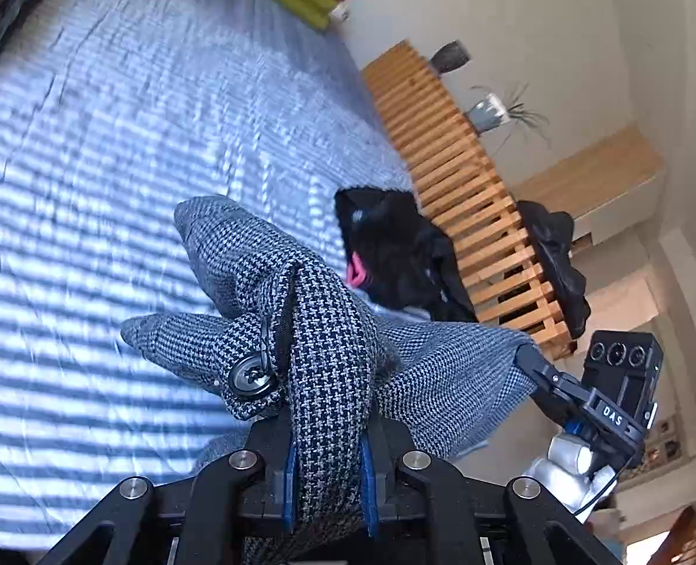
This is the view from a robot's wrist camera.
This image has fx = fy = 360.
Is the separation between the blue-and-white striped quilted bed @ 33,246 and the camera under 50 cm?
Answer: Yes.
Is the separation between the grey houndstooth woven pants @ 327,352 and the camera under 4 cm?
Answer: No.
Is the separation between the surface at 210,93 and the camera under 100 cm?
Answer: Yes.
